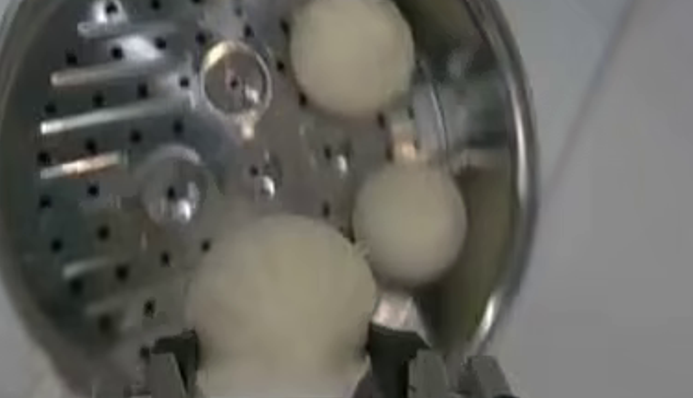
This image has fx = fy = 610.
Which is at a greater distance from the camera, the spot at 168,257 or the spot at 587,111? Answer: the spot at 587,111
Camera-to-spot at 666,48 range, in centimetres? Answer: 69.0 cm
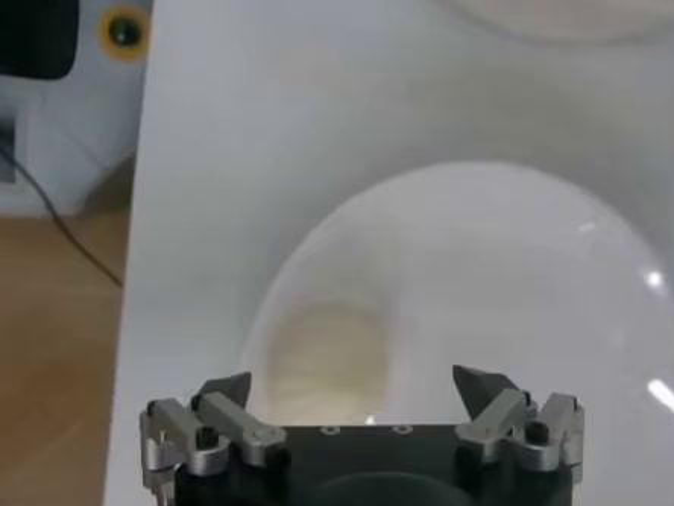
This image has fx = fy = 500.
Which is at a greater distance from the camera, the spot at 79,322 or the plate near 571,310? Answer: the spot at 79,322
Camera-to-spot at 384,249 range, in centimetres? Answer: 32.5 cm
